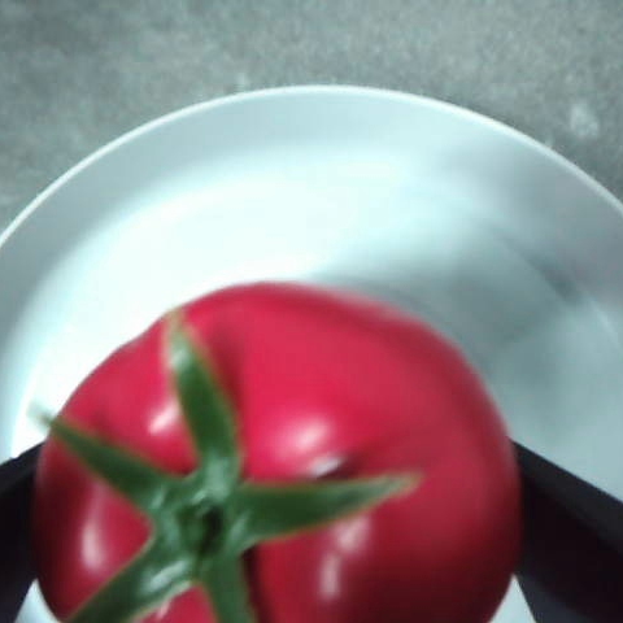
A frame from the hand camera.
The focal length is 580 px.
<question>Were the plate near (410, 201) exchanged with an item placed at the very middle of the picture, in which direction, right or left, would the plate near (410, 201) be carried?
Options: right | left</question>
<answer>left</answer>
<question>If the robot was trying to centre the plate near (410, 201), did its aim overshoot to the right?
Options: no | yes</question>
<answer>no</answer>
